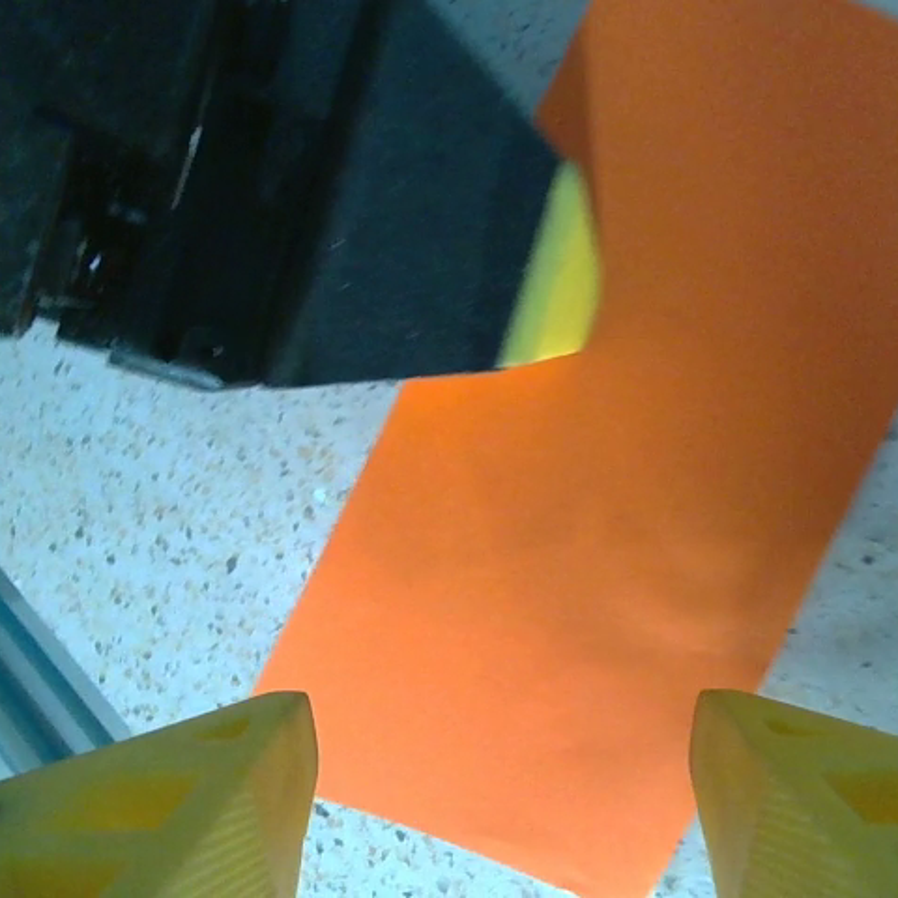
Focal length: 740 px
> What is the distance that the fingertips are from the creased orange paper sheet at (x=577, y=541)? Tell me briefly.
I estimate 90 millimeters.
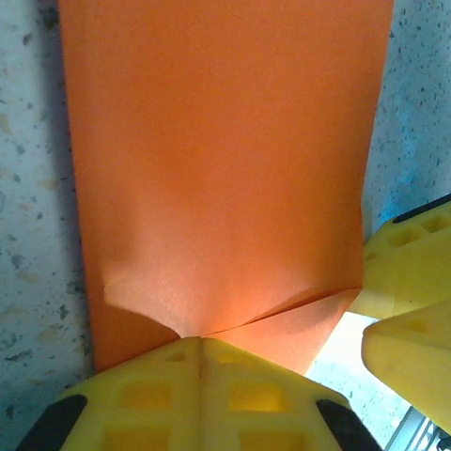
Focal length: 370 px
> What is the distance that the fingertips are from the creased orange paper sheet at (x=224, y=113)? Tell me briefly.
I estimate 61 millimeters.
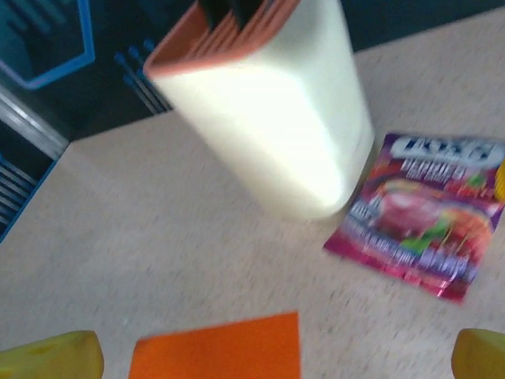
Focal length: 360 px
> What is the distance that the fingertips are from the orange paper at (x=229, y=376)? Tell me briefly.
I estimate 256 millimeters.
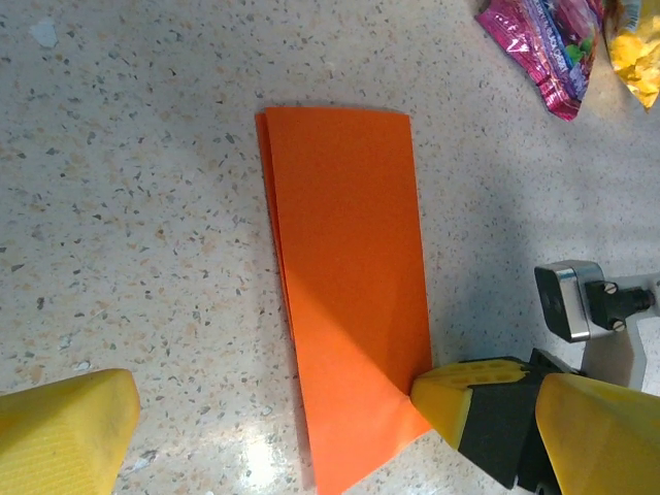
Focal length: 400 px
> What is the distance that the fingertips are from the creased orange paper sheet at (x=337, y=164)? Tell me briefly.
I estimate 141 millimeters.
